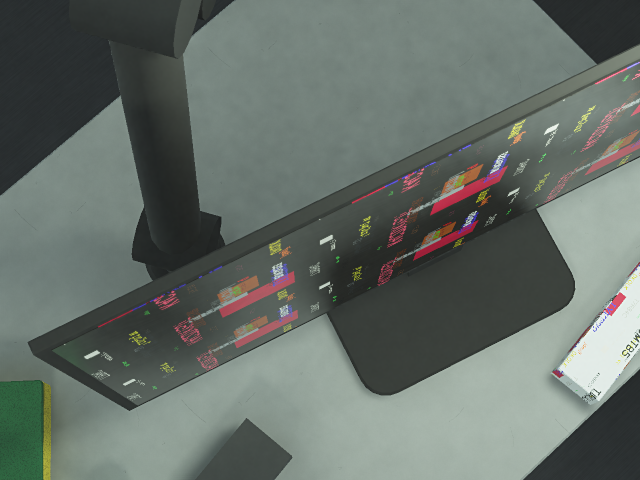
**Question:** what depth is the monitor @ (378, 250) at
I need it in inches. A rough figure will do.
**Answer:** 36

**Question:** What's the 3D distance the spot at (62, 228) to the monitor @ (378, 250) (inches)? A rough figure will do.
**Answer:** 16

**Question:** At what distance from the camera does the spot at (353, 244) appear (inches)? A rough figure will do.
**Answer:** 33

